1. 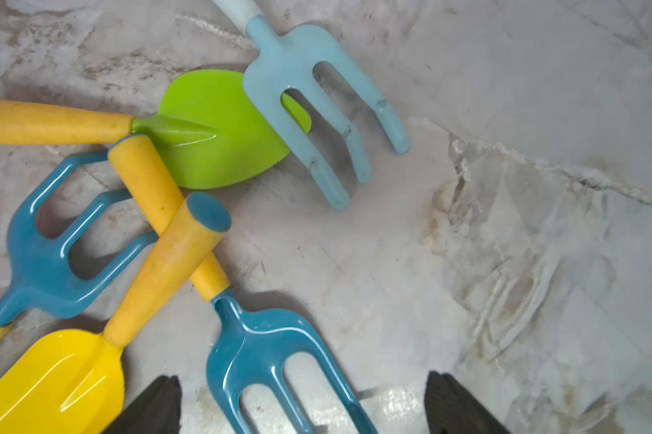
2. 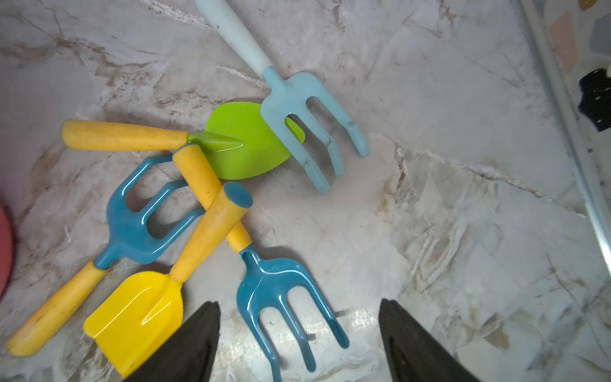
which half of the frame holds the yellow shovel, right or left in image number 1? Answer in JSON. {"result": "left"}
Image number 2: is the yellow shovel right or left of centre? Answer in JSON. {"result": "left"}
